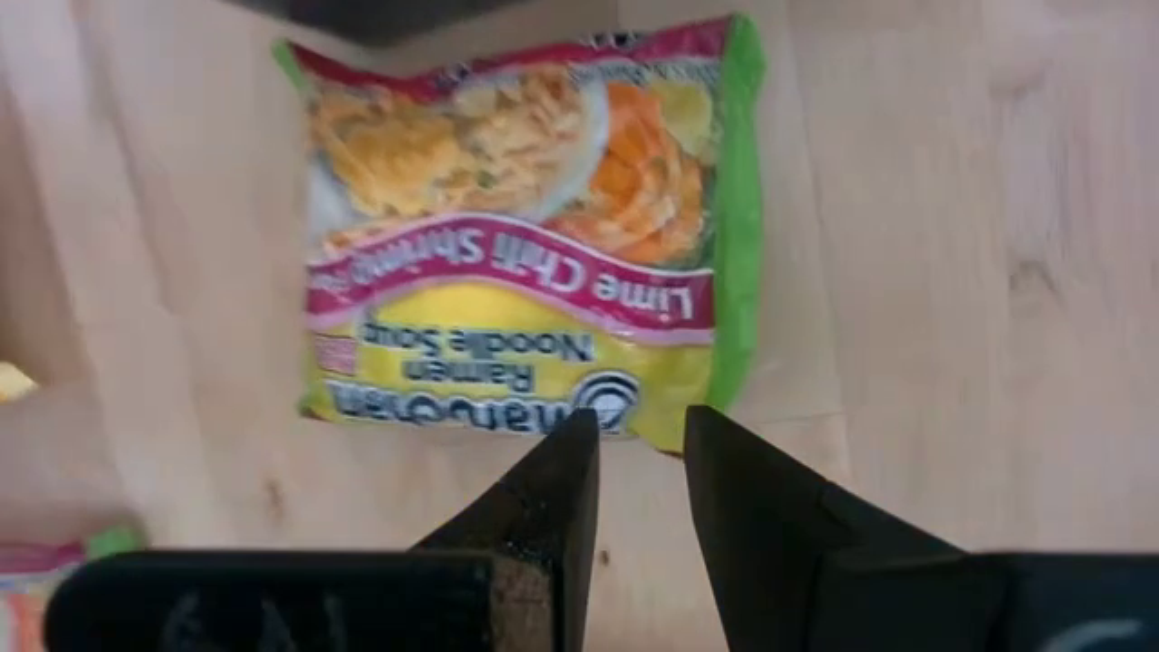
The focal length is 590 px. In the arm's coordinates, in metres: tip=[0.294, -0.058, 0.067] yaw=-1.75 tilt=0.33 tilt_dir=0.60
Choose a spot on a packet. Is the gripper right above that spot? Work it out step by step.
Packet: pixel (533, 265)
Going straight down, the gripper lands at: (665, 375)
Error right in the image ≈ -0.034 m
Error up in the image ≈ 0.029 m
Image right, in the arm's axes = (cos(yaw), sin(yaw)) = (cos(-1.75), sin(-1.75)) = (-0.178, -0.984)
Image up, in the arm's axes = (-sin(yaw), cos(yaw)) = (0.984, -0.178)
Move = error right × image right + error up × image up = -0.034 × (-0.178, -0.984) + 0.029 × (0.984, -0.178) = (0.035, 0.028) m
Goal = tip + move = (0.294, -0.058) + (0.035, 0.028) = (0.329, -0.030) m
Length of the move = √(0.035² + 0.028²) = 0.045 m
Lined up (within 0.02 m)? 0.045 ≥ 0.02, so no
